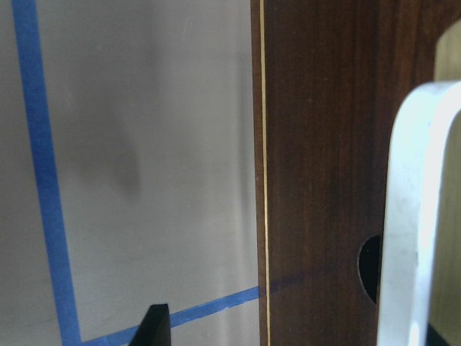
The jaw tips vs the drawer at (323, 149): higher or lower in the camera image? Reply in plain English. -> In the camera image, the jaw tips appear lower than the drawer at (323, 149).
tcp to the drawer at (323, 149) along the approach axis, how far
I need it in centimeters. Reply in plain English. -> The approach depth from the fingertips to the drawer at (323, 149) is about 4.0 cm.
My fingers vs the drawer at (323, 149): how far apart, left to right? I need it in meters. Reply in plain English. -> For the fingers to line up with the drawer at (323, 149), the hand should shift 0.028 m to the right.
